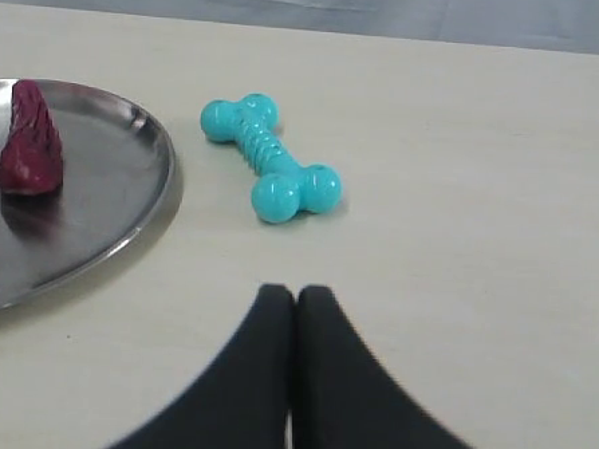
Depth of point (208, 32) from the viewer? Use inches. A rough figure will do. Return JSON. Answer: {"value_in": 26}
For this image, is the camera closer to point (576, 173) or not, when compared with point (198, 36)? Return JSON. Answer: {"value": true}
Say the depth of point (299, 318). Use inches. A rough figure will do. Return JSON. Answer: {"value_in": 4}
